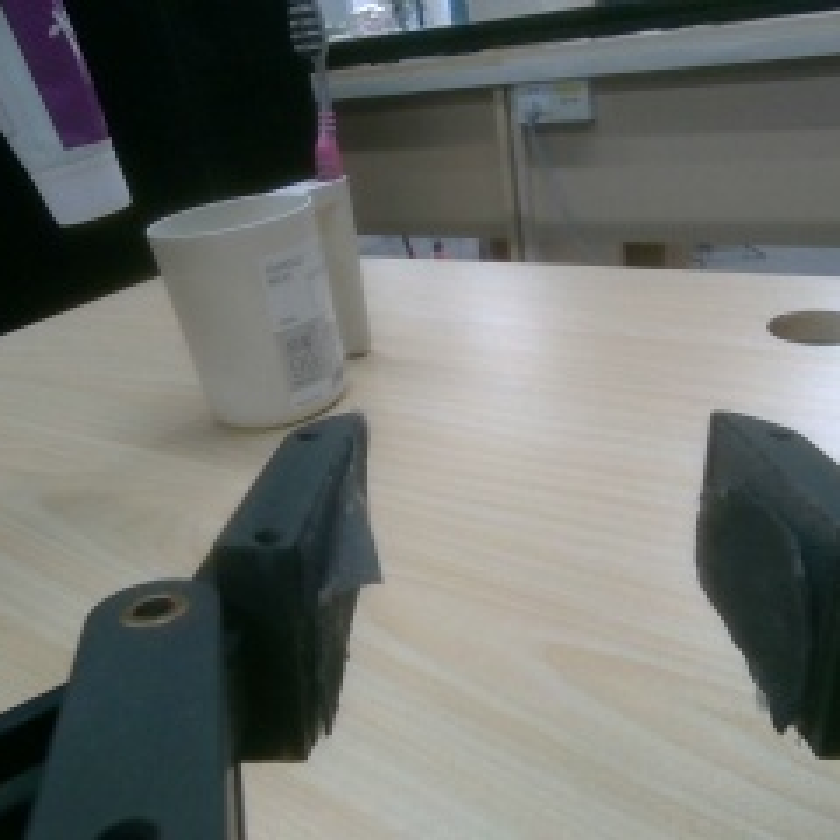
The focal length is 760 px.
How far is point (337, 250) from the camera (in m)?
0.394
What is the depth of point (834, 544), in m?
0.073
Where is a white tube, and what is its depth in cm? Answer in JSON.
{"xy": [43, 68], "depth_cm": 24.4}
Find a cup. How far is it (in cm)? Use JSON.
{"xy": [239, 253], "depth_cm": 32.1}
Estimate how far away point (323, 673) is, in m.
0.078
